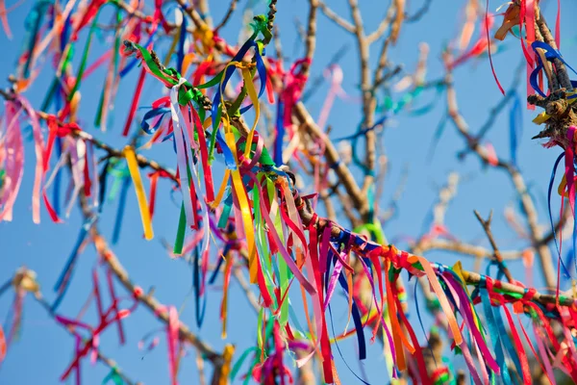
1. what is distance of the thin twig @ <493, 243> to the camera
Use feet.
4.7 ft or so.
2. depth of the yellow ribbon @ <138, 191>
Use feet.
About 4.1 ft.
